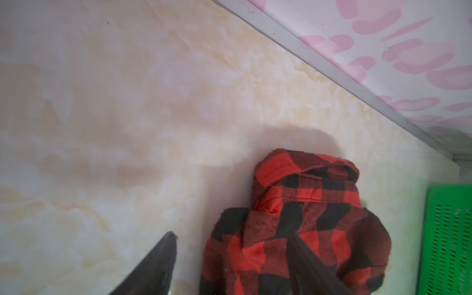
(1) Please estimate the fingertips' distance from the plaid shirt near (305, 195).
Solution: That's about 10.2 centimetres.
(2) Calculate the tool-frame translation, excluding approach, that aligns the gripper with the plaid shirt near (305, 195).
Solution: Move the gripper 7.6 centimetres to the right and 2.4 centimetres down.
